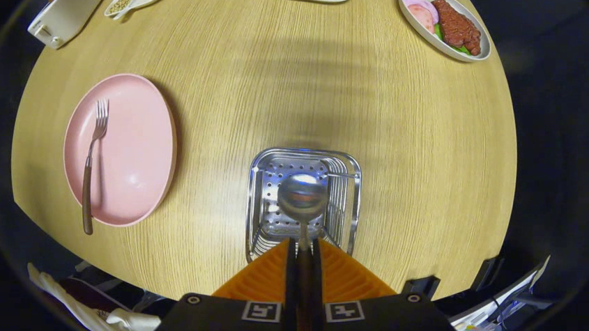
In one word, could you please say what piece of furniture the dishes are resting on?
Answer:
Table
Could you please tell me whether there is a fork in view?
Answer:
Yes, there is.
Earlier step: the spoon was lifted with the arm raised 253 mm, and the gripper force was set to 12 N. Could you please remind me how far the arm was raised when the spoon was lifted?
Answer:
The arm was raised 253 mm.
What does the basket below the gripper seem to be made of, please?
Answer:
It seems to be made of shiny metal.
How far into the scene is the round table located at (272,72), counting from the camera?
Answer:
24.6cm
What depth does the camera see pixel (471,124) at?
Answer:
25.5cm
